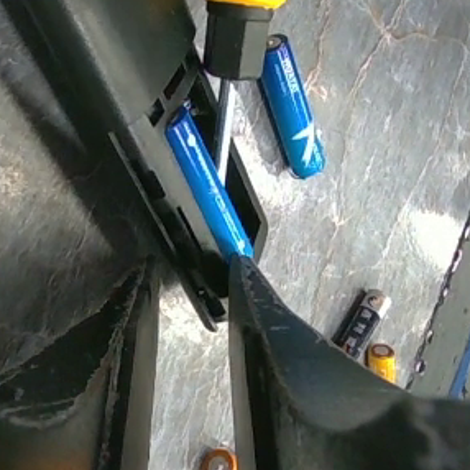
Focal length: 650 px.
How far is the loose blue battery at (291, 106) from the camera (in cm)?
17.4
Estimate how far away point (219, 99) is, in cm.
13.7
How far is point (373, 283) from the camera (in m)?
0.252
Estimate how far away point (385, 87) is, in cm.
23.5
